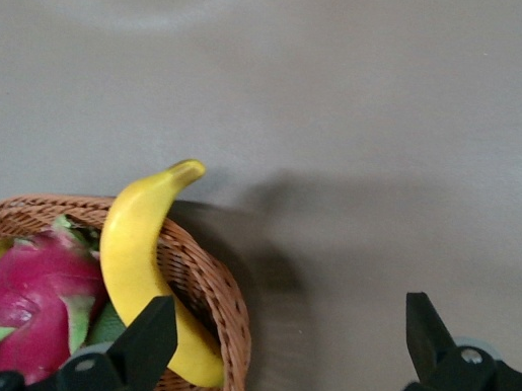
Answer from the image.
how far is the yellow banana located at <134, 279> off the gripper centerline, left or right?
[A] 4.6 inches to the right [B] 4.6 inches to the left
B
In image terms, is the oval wicker basket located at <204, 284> left of the end effector?
[A] No [B] Yes
B
how far forward must the claw go to be level with the yellow banana located at <134, 279>
[A] 4.2 inches [B] 2.0 inches
A
